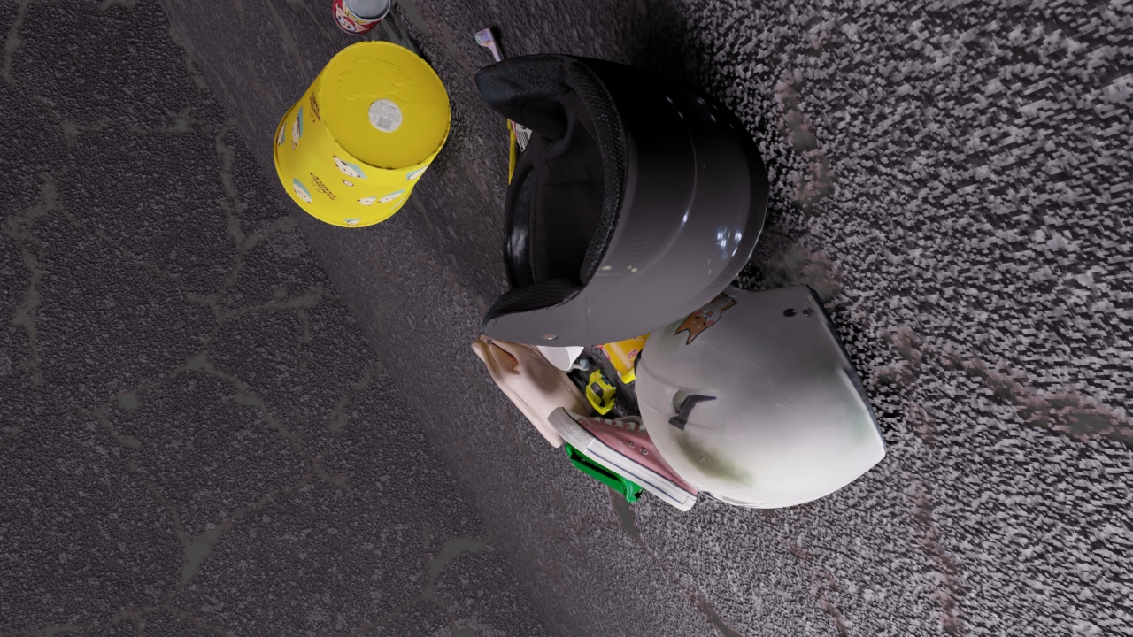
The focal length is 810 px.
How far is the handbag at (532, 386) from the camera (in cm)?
135.1
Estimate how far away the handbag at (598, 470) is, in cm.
127.5
